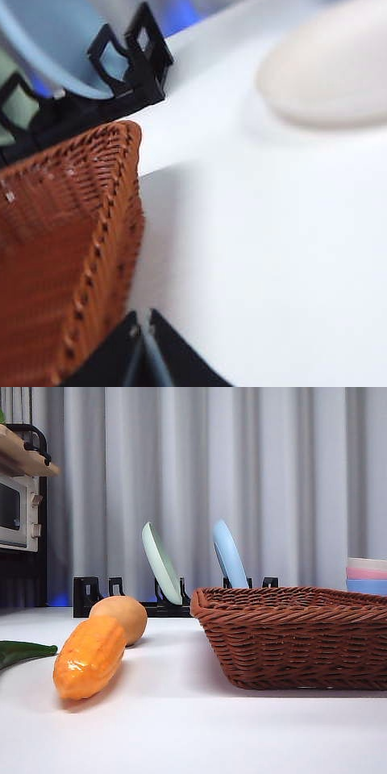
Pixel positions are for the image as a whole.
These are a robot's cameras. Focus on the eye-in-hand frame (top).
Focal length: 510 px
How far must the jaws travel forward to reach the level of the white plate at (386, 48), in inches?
Around 12.2 in.
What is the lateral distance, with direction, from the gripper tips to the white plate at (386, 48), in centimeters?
Right by 19.0 cm.
